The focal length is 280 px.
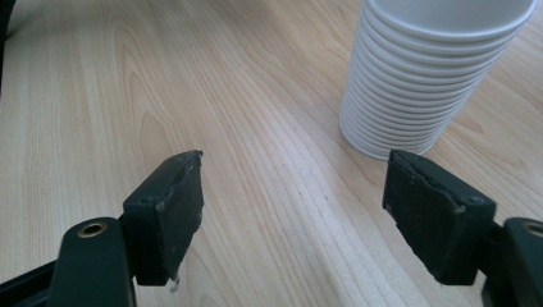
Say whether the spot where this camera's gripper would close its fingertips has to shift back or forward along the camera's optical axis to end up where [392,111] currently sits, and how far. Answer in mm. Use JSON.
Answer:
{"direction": "forward", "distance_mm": 45}

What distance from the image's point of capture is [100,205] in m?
0.199

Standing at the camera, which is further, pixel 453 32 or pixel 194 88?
pixel 194 88

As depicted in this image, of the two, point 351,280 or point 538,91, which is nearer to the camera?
point 351,280

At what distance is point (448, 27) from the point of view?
0.112 meters

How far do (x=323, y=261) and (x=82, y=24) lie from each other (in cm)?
36.7

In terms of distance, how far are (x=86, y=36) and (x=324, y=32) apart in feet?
0.865

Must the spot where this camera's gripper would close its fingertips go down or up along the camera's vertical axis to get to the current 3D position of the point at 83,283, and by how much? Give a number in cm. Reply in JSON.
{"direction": "down", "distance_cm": 1.7}

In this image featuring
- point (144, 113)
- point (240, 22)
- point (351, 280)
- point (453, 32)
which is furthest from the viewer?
point (240, 22)

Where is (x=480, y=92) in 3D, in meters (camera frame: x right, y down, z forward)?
(0.170, -0.049, 0.223)

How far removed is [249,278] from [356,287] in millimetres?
62

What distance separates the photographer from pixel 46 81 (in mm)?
276

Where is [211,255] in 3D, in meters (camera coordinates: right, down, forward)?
(-0.037, 0.064, 0.174)

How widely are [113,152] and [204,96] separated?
0.287ft

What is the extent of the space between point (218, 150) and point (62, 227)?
120 mm

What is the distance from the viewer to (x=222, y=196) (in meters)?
0.194

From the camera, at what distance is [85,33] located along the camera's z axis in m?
0.314

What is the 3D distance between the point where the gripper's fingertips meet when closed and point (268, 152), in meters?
0.098

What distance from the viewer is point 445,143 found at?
20.1cm

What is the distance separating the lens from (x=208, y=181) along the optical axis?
202 mm

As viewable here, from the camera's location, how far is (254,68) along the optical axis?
0.260 m

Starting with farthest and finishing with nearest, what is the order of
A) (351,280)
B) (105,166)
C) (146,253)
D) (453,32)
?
(105,166), (351,280), (453,32), (146,253)

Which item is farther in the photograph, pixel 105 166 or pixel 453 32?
pixel 105 166

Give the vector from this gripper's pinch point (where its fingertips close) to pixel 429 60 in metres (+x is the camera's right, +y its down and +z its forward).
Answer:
(0.062, -0.048, 0.012)

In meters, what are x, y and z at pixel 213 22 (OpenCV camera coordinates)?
(-0.063, -0.144, 0.304)

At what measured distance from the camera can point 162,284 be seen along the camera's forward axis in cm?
7.1

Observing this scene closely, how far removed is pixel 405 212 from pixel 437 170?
1.6 centimetres
